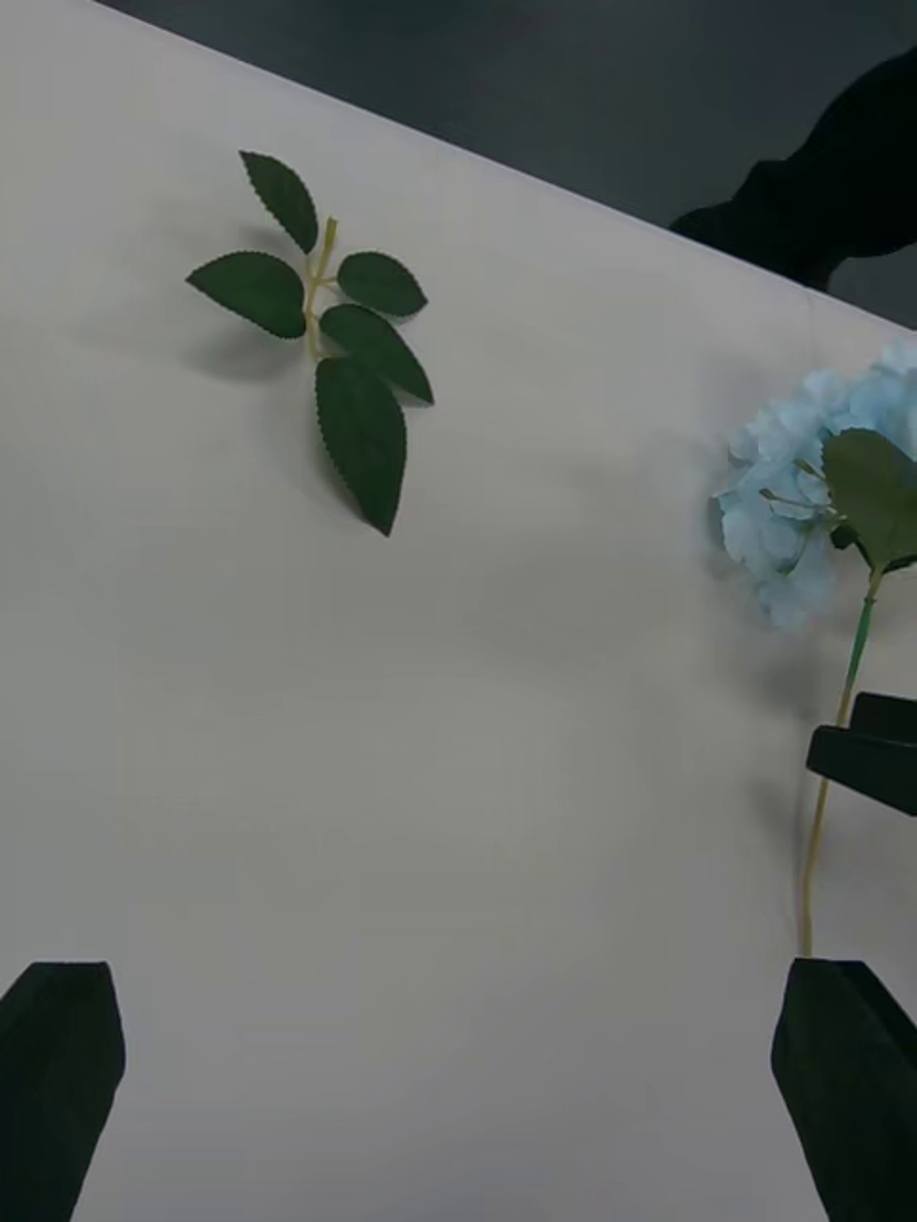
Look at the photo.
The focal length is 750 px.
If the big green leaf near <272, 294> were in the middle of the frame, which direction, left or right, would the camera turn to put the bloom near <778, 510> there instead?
Right
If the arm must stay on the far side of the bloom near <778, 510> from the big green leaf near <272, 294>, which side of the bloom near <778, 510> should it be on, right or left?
Right
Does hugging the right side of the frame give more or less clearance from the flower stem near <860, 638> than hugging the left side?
Less
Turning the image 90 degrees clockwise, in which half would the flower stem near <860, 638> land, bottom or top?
Bottom
